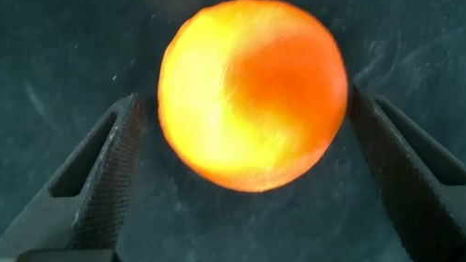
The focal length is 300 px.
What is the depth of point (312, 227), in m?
0.184
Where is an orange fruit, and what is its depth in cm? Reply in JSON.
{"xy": [252, 93], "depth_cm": 8.9}
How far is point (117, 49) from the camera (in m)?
0.131
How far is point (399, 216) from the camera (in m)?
0.090
